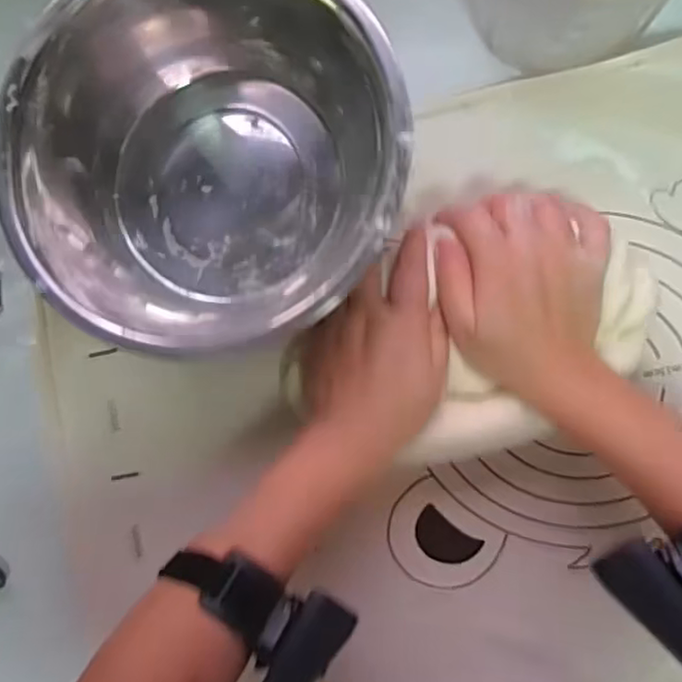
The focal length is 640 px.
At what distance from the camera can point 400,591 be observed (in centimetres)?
45.6

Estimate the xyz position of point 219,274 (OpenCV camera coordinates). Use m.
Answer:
(-0.092, -0.050, 0.470)

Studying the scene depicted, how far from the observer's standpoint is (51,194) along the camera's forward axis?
417 millimetres

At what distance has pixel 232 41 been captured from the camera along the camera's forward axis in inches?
17.87

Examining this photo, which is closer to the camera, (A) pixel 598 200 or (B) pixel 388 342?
(B) pixel 388 342

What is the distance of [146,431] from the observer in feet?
1.552

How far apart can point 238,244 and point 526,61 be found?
233mm

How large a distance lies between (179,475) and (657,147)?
0.405 metres

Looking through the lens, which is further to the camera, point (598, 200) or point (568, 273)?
point (598, 200)

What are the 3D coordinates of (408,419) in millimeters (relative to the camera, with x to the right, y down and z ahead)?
(40, 48, 398)

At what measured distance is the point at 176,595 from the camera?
0.339 m

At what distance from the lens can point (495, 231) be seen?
39.7 cm

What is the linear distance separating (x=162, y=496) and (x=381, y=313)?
0.717ft

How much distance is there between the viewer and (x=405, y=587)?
456 mm

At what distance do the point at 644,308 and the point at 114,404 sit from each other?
372 mm

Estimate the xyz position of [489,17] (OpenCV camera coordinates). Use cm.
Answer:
(9.9, -21.9, 44.0)

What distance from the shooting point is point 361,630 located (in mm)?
448

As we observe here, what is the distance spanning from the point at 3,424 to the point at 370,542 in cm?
30.6

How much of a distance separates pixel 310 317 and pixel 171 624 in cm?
18.1

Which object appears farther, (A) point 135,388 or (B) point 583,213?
(A) point 135,388

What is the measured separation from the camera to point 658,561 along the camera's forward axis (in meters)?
0.346
